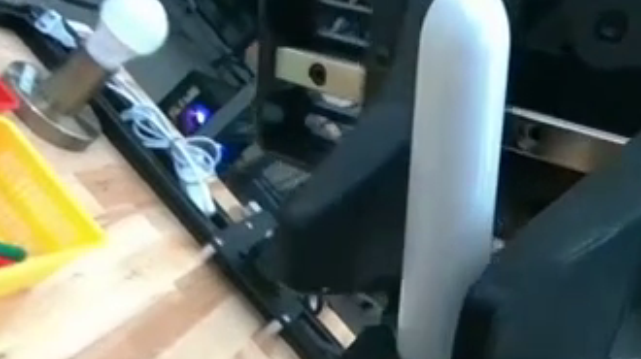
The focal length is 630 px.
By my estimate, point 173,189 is 693 mm from the camera.
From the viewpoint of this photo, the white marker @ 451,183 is 83 mm away.
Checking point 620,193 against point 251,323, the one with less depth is point 620,193.
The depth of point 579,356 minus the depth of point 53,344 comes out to -327 mm.
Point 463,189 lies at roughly 83 mm from the camera.
